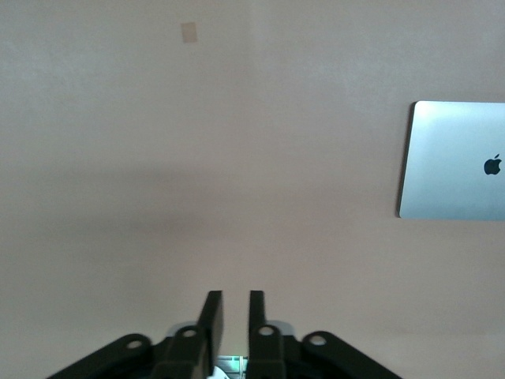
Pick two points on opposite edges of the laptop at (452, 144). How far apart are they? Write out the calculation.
Actual size ~ 21.2 cm
Opposite edges: (451, 219), (453, 101)
Apparent size = sqrt((453 - 451)**2 + (219 - 101)**2) = 118 px
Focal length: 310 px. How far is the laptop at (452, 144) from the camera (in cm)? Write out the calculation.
Depth = focal length * actual size / apparent size = 310 * 21.2 / 118 = 55.7 cm
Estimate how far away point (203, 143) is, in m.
0.542
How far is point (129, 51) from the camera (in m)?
0.505
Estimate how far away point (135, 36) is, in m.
0.500
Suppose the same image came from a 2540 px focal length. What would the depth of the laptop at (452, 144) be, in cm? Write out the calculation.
Depth = focal length * actual size / apparent size = 2540 * 21.2 / 118 = 456.3 cm
